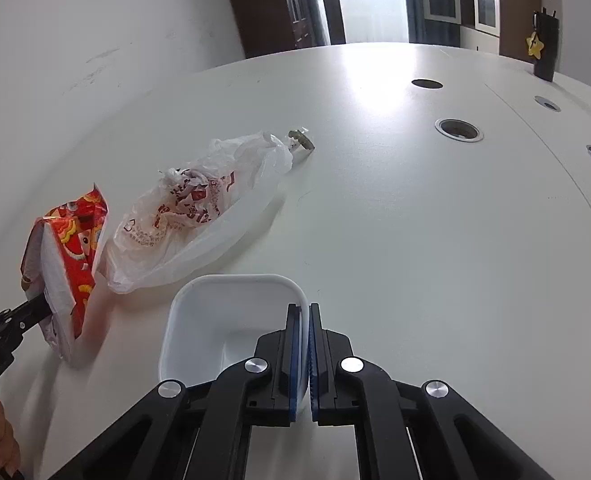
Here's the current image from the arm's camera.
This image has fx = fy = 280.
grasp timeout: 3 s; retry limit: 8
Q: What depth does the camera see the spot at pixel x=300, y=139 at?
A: 27.8 centimeters
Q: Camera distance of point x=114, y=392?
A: 15.0 centimeters
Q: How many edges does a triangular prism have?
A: A triangular prism has nine edges.
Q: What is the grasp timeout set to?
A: The grasp timeout is set to 3 s.
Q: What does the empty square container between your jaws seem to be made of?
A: It seems to be made of white plastic.
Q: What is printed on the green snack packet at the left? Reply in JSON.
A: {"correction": "The packet at the left is mostly red, not green", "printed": "colourful designs with some yellow and orange"}
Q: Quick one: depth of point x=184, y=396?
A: 6.6 centimeters
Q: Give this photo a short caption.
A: Gripper at a container on a white table
